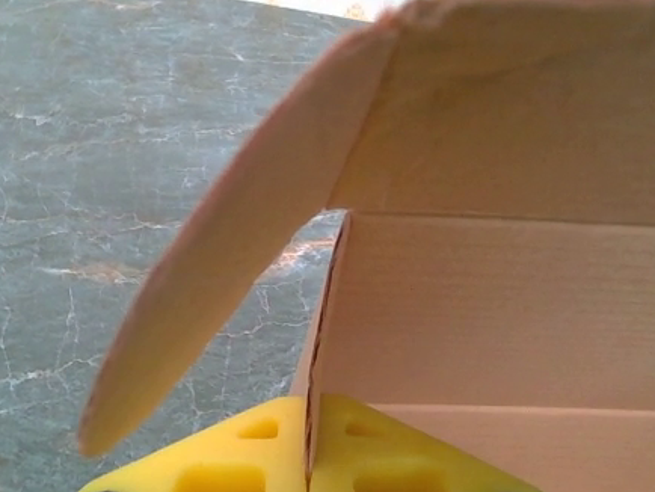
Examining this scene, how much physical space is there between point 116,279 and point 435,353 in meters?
0.153

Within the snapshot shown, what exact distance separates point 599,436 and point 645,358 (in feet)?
0.122

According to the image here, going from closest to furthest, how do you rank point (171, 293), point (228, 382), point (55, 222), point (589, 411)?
point (171, 293), point (589, 411), point (228, 382), point (55, 222)

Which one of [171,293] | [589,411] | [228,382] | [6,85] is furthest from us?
[6,85]

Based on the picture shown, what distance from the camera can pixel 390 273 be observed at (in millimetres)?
97

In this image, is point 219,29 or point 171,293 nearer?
point 171,293

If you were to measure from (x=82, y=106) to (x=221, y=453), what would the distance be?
0.970 ft

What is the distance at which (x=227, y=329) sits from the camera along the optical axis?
0.220 meters

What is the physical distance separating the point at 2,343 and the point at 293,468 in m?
0.172

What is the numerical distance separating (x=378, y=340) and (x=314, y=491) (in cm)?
5.0

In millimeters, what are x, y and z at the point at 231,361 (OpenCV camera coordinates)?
(-34, 41, 211)

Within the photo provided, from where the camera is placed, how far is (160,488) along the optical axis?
0.066m

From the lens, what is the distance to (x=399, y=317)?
10.8 centimetres

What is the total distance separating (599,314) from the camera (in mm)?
112

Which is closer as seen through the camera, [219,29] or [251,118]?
[251,118]

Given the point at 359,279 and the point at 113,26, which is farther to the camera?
the point at 113,26

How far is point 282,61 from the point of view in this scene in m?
0.391

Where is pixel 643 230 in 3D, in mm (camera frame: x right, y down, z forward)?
(49, -3, 94)

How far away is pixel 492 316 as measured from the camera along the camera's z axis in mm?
110

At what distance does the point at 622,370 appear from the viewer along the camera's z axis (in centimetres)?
13.0

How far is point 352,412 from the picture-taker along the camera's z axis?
0.088 metres

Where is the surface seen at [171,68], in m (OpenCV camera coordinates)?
(-0.099, -0.112, 0.366)

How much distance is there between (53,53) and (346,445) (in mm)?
368
